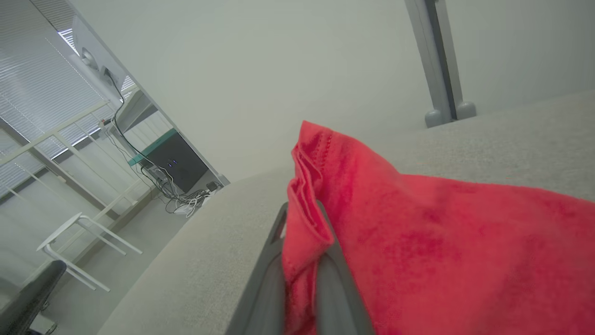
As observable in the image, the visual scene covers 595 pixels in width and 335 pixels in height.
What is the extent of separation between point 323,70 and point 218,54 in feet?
1.15

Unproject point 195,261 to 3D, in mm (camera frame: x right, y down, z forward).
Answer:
(-172, 129, 384)

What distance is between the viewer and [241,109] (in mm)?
832

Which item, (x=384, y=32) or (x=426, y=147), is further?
(x=384, y=32)

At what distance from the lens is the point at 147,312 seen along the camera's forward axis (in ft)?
1.14

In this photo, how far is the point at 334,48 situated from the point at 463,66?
0.980 ft

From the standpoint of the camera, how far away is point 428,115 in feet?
1.90

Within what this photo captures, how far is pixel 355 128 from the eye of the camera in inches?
27.67

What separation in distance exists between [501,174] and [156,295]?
0.49m

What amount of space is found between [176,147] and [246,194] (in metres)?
1.80

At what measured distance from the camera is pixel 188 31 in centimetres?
71.2

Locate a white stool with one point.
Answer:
[55, 235]

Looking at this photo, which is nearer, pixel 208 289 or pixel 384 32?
pixel 208 289

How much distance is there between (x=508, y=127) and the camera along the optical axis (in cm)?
24.5

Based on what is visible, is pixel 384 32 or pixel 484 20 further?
pixel 384 32

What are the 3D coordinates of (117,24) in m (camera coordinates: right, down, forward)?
(-0.651, -0.583, 0.800)

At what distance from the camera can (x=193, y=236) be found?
489 mm

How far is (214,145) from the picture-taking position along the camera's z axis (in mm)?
1020
